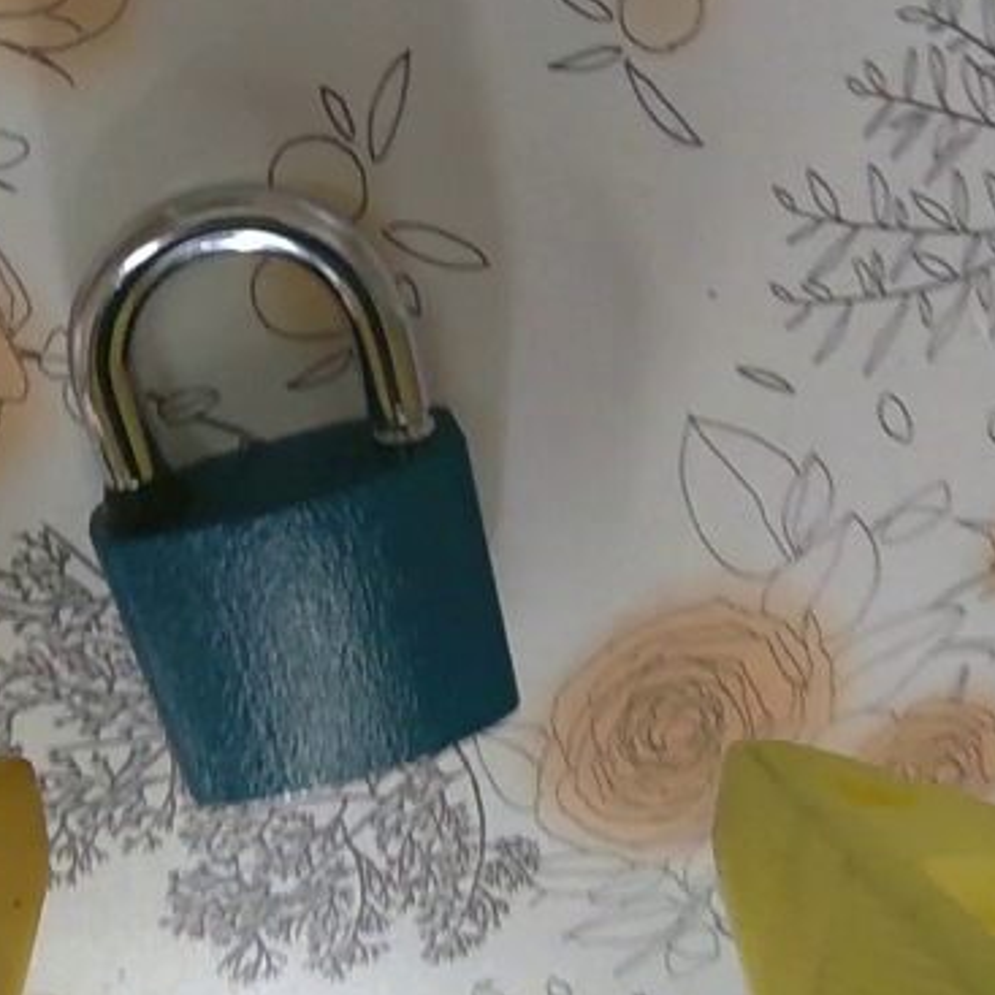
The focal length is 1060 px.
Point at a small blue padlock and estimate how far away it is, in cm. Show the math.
Pixel: (302, 584)
Opposite edges: (177, 200), (376, 771)
Span in pixels = sqrt((376 - 177)^2 + (771 - 200)^2) = 605 px
Physical span ≈ 6.0 cm
Distance = focal length * physical span / span in pixels = 1060 * 6.0 / 605 = 10.5 cm
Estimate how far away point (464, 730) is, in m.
0.110
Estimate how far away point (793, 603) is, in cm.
13.2
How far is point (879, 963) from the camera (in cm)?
6.6
